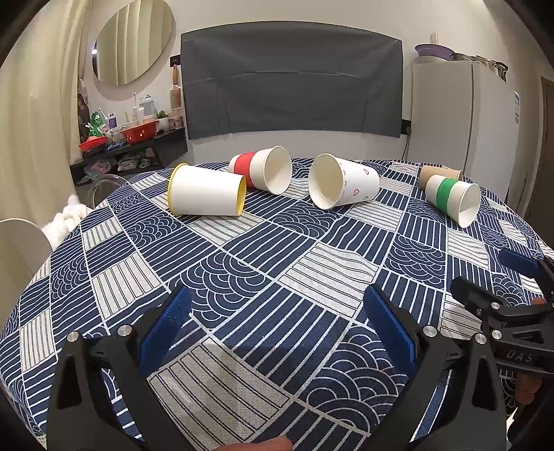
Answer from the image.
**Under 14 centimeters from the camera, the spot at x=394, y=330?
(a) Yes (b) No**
(a) Yes

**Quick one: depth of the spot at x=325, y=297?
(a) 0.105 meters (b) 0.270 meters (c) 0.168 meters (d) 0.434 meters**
(c) 0.168 meters

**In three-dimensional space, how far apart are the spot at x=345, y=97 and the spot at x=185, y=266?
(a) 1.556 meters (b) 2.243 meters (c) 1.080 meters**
(c) 1.080 meters

